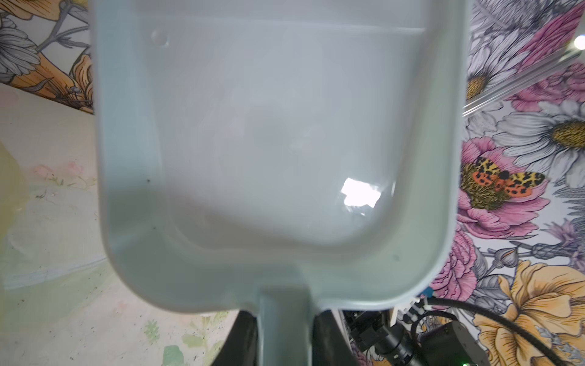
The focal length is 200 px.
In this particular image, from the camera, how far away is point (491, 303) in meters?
0.62

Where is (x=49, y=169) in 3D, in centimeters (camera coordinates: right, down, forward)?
(-39.9, -1.1, 34.8)

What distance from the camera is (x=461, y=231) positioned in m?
0.69

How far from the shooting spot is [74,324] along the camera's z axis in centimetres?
29.8

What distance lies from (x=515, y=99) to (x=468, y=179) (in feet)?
0.90

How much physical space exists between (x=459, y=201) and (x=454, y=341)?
0.56 meters

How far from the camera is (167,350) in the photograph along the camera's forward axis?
1.193 ft

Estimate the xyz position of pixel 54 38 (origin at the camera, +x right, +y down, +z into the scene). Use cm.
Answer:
(-36.8, -20.5, 32.6)

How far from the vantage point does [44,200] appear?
328 mm

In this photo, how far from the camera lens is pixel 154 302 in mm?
85

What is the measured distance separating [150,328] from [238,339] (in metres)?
0.41

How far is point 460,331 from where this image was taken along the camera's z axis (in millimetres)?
320

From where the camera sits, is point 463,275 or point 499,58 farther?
point 463,275

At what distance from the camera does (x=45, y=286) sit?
0.960 ft

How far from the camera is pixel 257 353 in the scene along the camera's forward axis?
70 mm

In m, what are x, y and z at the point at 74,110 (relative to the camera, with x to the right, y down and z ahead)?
(-0.421, -0.122, 0.410)

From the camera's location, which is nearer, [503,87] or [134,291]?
[134,291]

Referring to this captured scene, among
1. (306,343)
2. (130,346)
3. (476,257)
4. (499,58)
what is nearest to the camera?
(306,343)

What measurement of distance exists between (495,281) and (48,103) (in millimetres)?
1185

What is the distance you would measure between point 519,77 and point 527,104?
8.6 centimetres

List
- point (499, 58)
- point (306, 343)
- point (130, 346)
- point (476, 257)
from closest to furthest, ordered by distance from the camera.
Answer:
1. point (306, 343)
2. point (130, 346)
3. point (499, 58)
4. point (476, 257)

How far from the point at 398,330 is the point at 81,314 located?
49.6 cm

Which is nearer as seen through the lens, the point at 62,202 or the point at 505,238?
the point at 62,202
